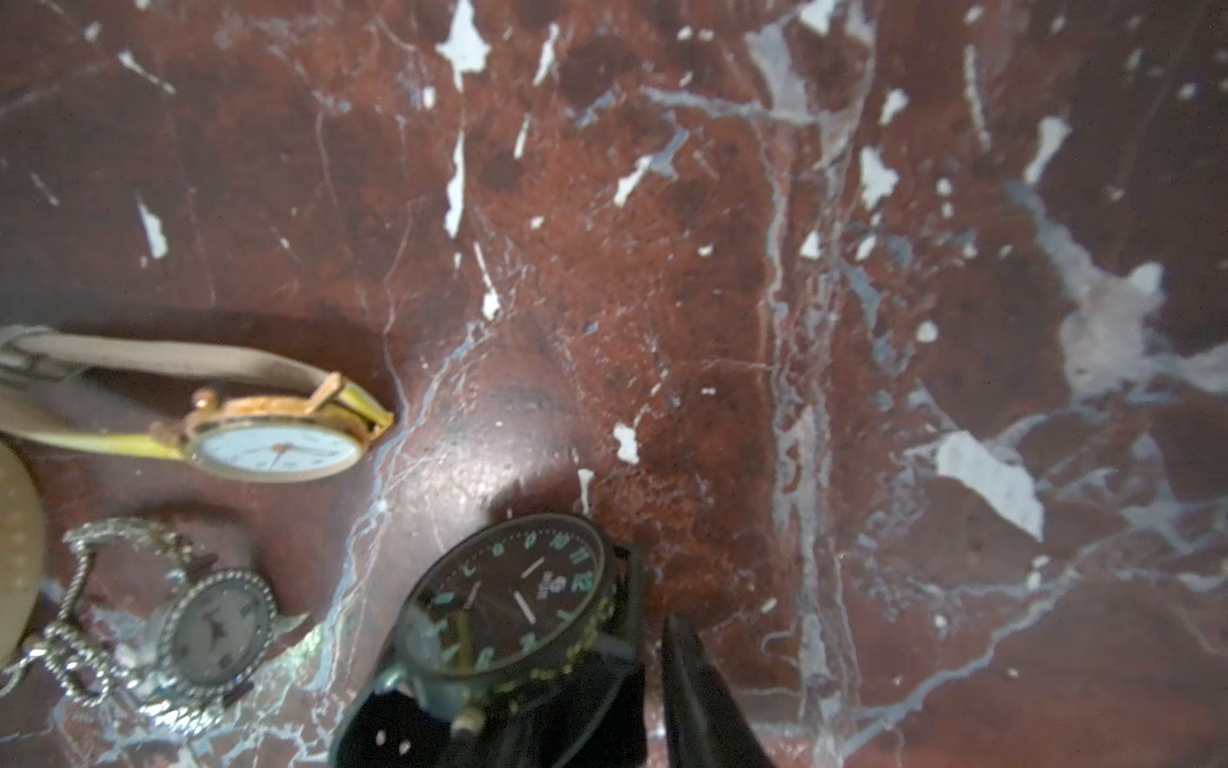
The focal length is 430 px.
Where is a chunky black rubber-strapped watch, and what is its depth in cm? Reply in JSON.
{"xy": [509, 670], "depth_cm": 6.7}
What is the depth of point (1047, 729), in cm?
9.5
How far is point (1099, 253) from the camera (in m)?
0.079
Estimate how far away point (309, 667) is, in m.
0.117
